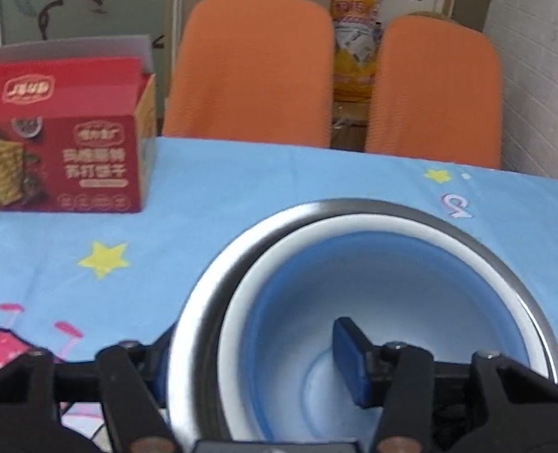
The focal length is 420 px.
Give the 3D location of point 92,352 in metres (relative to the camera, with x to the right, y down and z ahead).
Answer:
(-0.136, 0.092, 0.275)

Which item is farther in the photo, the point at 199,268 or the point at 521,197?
the point at 521,197

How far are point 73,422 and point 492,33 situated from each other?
1511 mm

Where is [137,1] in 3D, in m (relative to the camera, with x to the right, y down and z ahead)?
(-0.483, -0.768, 1.231)

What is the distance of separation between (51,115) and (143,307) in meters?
0.193

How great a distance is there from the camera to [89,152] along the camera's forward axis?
0.359m

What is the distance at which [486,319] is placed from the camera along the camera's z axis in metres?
0.145

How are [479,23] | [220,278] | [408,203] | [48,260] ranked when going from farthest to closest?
[479,23] → [408,203] → [48,260] → [220,278]

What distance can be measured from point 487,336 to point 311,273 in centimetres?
7.4

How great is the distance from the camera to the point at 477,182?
544 millimetres

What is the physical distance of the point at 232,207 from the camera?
0.435 metres

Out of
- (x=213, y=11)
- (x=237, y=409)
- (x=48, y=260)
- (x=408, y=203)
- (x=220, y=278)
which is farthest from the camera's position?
(x=213, y=11)

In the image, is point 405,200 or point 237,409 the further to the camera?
point 405,200

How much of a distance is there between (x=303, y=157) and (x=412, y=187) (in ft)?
0.469

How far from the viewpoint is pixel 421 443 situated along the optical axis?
61 millimetres

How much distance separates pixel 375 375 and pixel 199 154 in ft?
1.472

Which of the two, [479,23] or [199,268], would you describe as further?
[479,23]

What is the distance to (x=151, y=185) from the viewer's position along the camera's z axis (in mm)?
451

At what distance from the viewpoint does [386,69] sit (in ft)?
2.980

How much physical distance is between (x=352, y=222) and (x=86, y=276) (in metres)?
0.271

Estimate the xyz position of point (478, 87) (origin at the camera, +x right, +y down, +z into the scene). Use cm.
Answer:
(50.3, -35.2, 93.8)

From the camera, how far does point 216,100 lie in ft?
3.001

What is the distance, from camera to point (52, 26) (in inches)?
49.18
